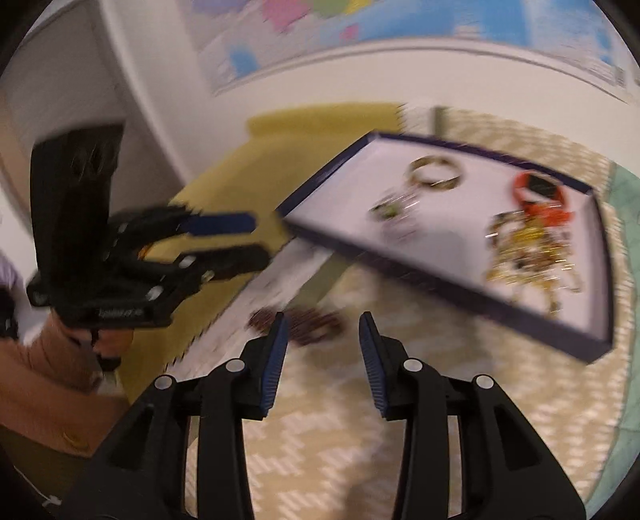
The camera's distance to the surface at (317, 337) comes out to 17 cm.
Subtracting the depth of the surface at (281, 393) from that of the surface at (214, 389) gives -8 cm.
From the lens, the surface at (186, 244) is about 30 cm away.
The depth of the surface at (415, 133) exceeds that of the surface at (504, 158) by 13 cm.
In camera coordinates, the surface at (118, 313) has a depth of 9 cm.
